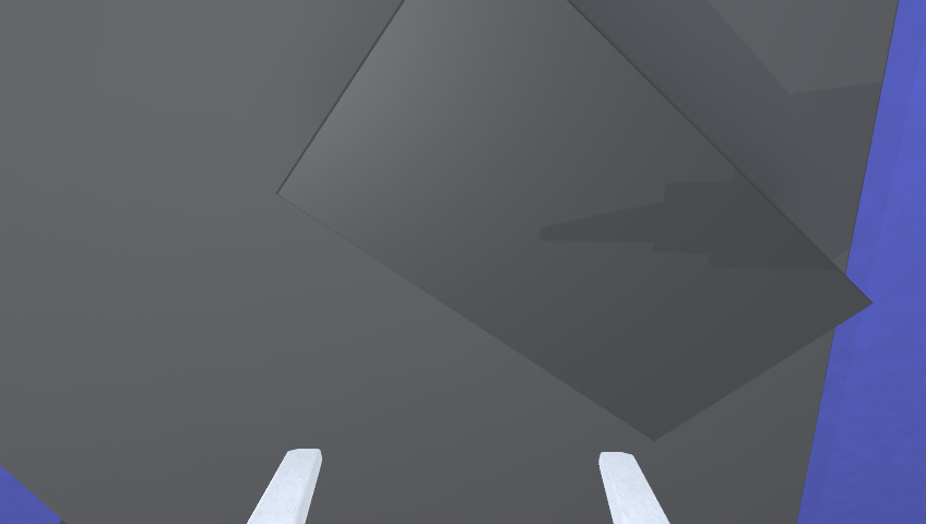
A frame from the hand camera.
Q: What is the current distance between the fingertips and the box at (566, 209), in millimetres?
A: about 102 mm
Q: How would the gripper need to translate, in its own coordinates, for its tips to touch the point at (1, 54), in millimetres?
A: left: 218 mm; up: 59 mm; forward: 176 mm
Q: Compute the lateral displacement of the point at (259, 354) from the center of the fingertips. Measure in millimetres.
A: left: 136 mm
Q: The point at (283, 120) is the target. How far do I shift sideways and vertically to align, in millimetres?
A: left: 90 mm; up: 29 mm
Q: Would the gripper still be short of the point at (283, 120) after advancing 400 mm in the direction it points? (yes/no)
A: no
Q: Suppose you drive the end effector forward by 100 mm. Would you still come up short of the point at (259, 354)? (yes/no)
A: yes
